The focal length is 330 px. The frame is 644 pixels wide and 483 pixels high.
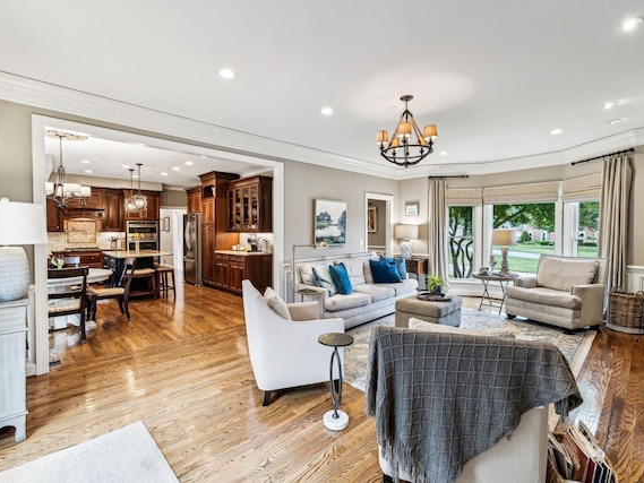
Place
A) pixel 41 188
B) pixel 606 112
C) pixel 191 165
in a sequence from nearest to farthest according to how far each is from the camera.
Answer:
pixel 41 188 < pixel 606 112 < pixel 191 165

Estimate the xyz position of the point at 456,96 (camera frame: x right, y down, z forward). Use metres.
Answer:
(1.38, -1.49, 3.37)

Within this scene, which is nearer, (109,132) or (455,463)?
(455,463)

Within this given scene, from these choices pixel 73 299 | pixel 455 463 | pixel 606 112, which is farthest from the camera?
pixel 73 299

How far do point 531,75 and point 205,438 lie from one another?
393cm

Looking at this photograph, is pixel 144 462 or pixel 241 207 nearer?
pixel 144 462

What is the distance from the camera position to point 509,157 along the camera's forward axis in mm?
6206

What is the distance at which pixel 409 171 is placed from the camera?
721 cm

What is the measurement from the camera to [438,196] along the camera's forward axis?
271 inches

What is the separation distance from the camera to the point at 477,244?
683 centimetres

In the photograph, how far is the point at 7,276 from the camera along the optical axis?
86.8 inches

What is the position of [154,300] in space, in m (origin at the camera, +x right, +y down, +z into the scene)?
(-3.25, 1.14, 6.37)

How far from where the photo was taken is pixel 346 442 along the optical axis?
218cm

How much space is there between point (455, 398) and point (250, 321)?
173 centimetres

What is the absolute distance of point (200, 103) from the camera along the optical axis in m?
3.58

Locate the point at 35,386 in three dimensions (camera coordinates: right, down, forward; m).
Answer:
(-2.54, 1.28, 2.91)

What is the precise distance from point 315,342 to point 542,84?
3.19m

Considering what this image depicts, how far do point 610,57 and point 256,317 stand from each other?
351 centimetres

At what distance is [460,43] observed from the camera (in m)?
2.43

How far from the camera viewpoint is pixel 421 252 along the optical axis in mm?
7141

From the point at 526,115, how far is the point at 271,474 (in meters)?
4.51

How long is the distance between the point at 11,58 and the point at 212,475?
3.50m

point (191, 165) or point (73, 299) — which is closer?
point (73, 299)
